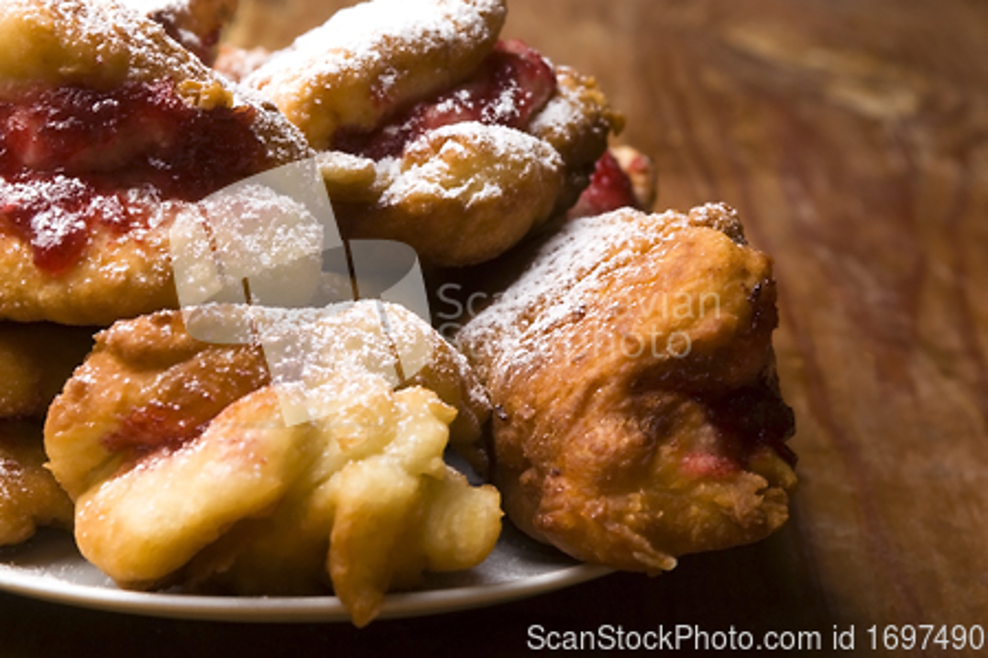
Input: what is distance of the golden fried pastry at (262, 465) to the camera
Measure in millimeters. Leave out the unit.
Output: 292
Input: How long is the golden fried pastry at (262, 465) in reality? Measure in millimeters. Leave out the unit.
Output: 80
